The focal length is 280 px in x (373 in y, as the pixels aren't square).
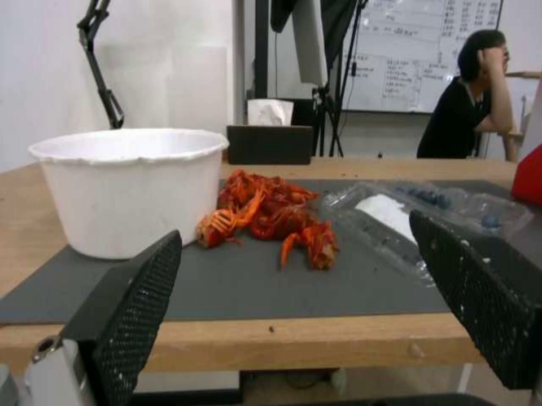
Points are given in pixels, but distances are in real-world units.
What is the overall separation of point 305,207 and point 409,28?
2744 mm

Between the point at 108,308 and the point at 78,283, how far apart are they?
0.813ft

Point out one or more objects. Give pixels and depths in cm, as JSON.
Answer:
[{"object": "container", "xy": [440, 203], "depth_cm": 43.5}]

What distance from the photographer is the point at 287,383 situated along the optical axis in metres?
1.176

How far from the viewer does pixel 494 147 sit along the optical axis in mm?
2691

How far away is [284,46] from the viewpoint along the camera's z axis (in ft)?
8.681

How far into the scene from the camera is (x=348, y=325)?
23.3cm

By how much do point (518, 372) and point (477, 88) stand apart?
209.0cm

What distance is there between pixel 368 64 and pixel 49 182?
2802 millimetres

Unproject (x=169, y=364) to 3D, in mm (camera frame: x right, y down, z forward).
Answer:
(-81, 96, 220)

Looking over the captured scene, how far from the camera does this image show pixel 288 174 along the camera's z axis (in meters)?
0.666

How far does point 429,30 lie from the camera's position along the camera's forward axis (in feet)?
8.428

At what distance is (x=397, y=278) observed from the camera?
0.960 feet

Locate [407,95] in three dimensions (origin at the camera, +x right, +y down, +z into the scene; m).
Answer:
(1.363, -0.825, 2.720)

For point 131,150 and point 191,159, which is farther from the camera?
point 131,150

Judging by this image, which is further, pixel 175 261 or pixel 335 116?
pixel 335 116

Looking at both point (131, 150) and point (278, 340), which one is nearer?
point (278, 340)

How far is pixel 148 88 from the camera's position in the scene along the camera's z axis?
0.789 metres
